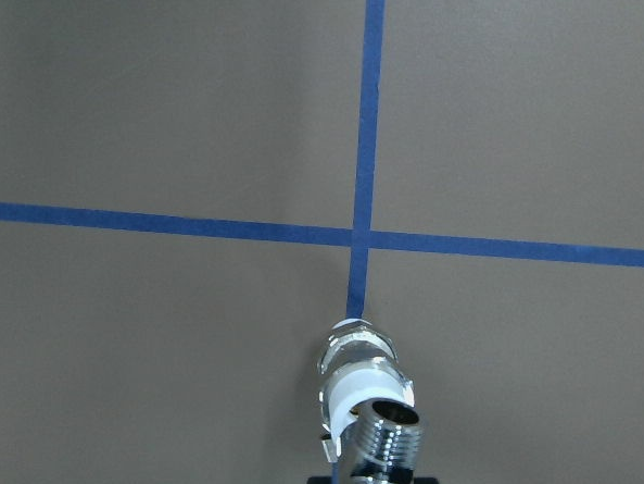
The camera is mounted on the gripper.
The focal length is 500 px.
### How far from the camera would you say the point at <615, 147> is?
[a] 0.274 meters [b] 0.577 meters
a

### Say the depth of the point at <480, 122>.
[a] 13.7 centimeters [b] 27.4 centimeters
b

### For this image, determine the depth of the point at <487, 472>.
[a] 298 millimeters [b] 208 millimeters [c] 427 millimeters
a

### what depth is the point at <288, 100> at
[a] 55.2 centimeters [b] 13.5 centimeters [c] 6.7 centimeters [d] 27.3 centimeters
d

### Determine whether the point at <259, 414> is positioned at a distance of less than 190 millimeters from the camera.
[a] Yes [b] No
b

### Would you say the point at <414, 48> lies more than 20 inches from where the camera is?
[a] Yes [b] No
b

